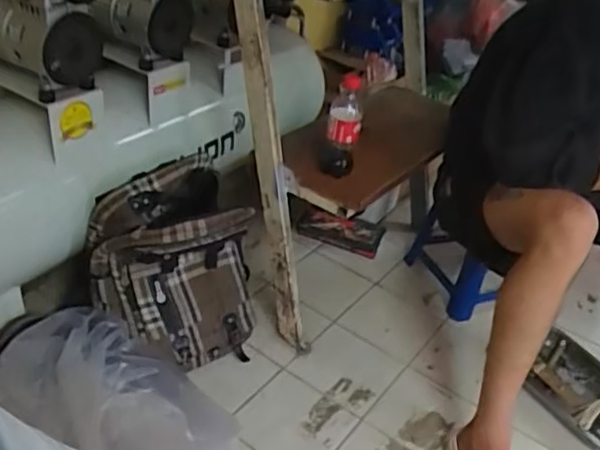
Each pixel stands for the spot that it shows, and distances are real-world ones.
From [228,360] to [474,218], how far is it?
1.865ft

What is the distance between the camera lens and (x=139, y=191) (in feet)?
3.493

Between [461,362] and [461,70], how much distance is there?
119.0cm

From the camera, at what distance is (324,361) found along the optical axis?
51.74 inches

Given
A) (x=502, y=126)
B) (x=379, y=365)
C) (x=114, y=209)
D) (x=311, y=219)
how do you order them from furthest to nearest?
(x=311, y=219) → (x=379, y=365) → (x=502, y=126) → (x=114, y=209)

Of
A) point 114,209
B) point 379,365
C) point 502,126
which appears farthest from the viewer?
point 379,365

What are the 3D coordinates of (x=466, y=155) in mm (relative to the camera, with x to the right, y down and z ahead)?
(329, -137, 1249)

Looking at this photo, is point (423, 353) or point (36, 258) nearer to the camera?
point (36, 258)

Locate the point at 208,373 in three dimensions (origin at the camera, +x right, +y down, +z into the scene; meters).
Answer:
(-0.171, 0.278, 1.183)

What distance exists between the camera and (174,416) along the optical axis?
911mm

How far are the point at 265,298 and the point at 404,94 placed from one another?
573mm

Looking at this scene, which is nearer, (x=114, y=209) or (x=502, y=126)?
(x=114, y=209)

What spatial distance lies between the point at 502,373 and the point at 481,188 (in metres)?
0.360

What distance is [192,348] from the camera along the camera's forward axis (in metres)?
1.186

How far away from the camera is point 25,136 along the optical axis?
1.006m

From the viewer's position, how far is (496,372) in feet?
3.560

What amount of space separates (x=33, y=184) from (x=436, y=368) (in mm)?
879

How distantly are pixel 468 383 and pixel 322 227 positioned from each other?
0.521m

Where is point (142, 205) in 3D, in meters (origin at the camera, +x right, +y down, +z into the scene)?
(-0.263, -0.032, 1.057)

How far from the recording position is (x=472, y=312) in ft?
4.851

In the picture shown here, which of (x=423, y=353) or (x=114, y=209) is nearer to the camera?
(x=114, y=209)

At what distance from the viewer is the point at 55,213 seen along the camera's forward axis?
3.438ft

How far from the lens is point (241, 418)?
3.781 feet
